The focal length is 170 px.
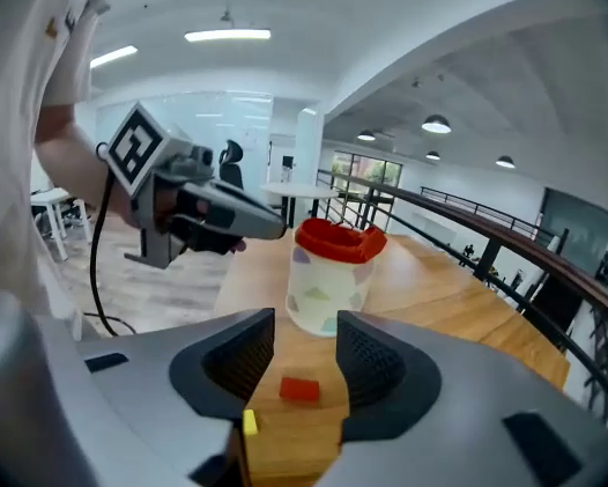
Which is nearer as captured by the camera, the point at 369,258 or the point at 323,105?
the point at 369,258

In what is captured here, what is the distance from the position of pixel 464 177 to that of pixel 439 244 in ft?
22.667

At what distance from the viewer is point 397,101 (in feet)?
11.967

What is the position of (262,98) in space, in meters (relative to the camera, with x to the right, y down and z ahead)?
(-0.799, -2.764, 2.665)

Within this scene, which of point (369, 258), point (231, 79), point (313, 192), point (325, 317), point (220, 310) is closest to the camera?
point (369, 258)

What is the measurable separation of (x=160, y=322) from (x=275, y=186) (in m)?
1.774

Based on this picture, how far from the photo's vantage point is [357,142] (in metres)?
5.479

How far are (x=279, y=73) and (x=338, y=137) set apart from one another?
3.390 metres

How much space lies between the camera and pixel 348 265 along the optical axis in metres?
0.271

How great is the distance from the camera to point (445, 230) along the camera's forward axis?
6.268 metres

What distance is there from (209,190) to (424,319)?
555mm

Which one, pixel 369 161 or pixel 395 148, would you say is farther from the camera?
pixel 369 161

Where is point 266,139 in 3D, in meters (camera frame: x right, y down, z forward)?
(-0.749, -2.049, 3.055)

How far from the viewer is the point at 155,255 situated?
0.151 metres

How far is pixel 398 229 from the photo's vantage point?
7.173 m

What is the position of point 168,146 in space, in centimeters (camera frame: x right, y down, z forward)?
(-11.4, -7.9, 11.0)

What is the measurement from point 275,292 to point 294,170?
4.249 meters

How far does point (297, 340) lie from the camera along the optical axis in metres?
0.339

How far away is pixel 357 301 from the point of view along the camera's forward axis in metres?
0.320

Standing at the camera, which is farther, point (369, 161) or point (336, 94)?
point (369, 161)

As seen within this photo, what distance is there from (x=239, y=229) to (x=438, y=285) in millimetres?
702

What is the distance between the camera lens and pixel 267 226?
6.64 inches

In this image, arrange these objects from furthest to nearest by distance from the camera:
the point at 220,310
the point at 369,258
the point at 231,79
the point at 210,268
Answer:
1. the point at 231,79
2. the point at 210,268
3. the point at 220,310
4. the point at 369,258
